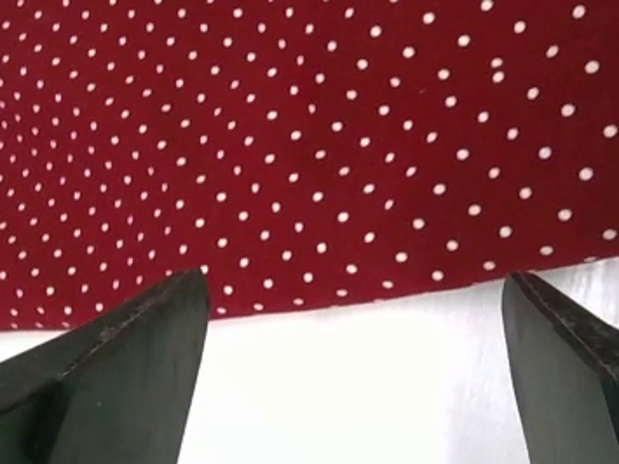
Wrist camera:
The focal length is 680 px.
The red skirt is at a depth of 24 centimeters.
